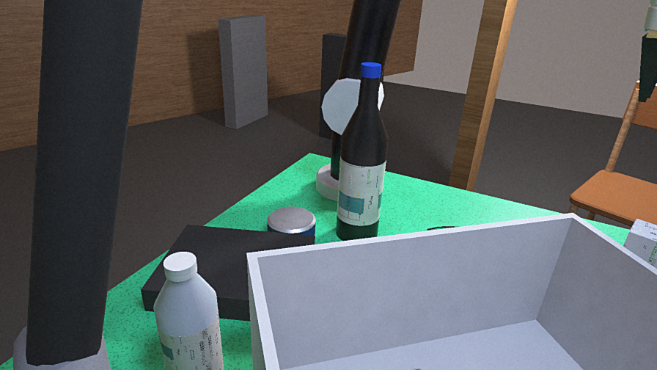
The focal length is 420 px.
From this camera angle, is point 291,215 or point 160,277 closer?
point 160,277

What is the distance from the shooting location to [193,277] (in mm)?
413

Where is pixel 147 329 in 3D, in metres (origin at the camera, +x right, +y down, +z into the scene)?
(-0.234, 0.188, 0.547)

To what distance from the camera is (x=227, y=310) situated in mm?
561

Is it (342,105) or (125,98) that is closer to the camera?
(125,98)

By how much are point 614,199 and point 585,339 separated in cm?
135.0

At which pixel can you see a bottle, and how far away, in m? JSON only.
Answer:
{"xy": [362, 162], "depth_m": 0.665}

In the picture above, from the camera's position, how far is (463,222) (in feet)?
2.682

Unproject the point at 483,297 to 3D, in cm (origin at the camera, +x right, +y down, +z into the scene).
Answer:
(19.7, 14.3, 53.8)

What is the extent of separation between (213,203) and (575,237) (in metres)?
2.068

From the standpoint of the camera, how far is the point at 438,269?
49.2cm

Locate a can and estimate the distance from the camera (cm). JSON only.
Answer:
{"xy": [292, 221], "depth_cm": 73.0}

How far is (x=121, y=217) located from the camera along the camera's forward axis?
7.171 feet

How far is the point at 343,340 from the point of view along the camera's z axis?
504 mm

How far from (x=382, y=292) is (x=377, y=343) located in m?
0.082

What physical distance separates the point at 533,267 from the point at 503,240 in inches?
3.01

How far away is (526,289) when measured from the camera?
55.4cm

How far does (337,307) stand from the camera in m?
0.477

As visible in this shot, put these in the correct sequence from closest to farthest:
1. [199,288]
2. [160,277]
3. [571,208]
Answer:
[199,288] → [160,277] → [571,208]
